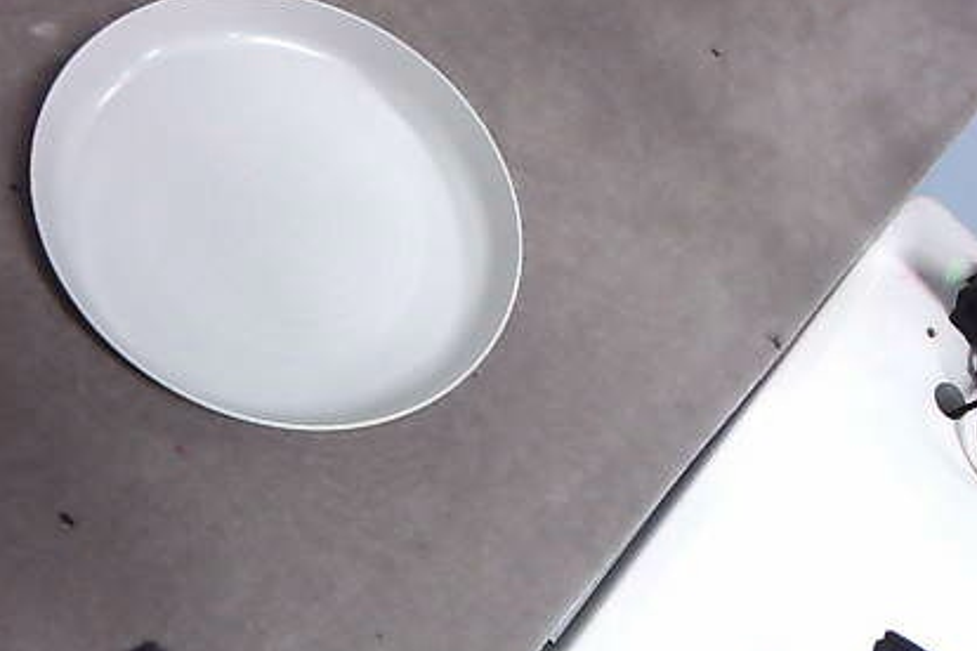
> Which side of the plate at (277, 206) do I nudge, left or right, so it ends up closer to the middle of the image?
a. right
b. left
b. left
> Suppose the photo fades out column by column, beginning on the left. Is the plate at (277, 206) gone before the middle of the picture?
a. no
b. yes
b. yes
